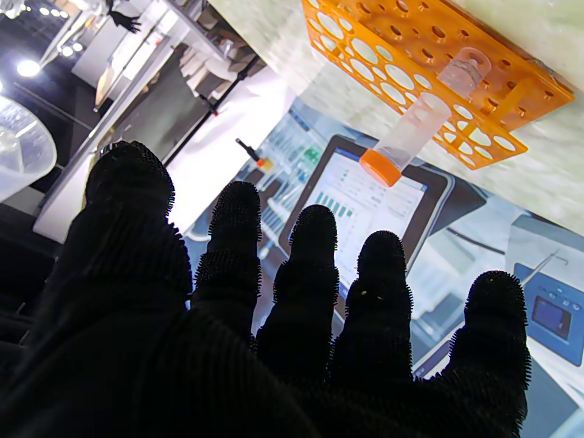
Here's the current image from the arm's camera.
the capped tube near (415, 137) camera depth - 26.2cm
nearer of pixel (360, 104) and pixel (531, 184) - Pixel (531, 184)
pixel (415, 239) camera depth - 71.2cm
pixel (264, 221) depth (from camera) - 100.1cm
pixel (209, 41) distance from viewpoint - 164.6cm
